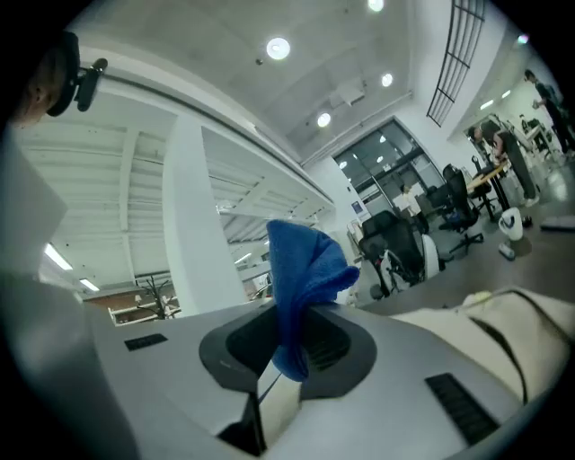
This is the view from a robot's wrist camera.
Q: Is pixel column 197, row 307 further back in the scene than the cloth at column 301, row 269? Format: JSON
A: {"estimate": true}
